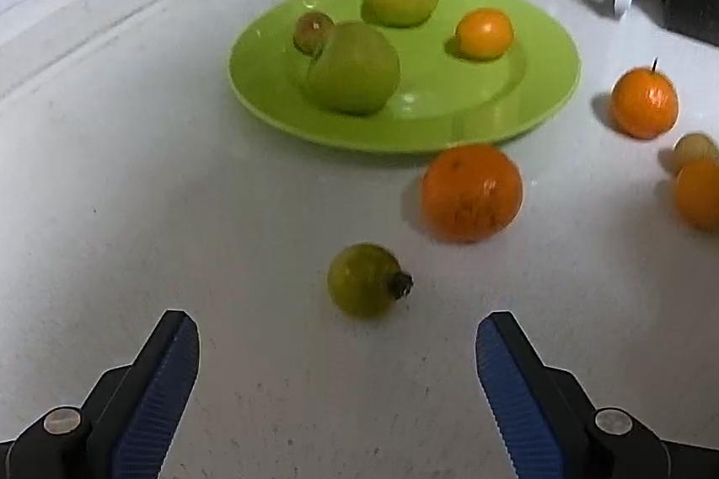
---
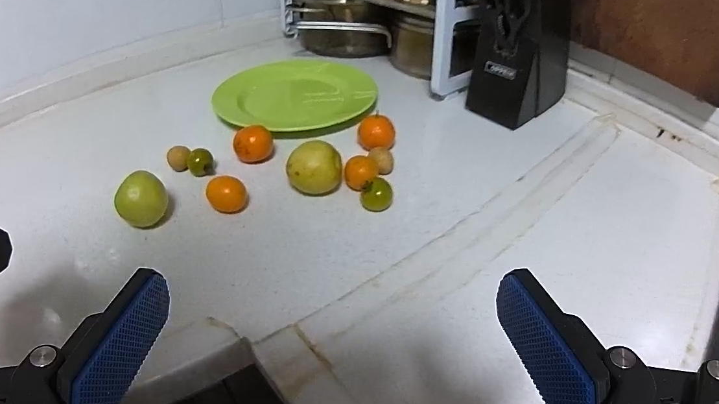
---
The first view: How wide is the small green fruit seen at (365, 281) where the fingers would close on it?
roughly 1.1 inches
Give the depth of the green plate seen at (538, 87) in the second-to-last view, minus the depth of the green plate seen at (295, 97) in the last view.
-10.6 inches
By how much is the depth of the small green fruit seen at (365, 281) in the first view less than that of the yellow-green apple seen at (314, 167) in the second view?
6.6 inches
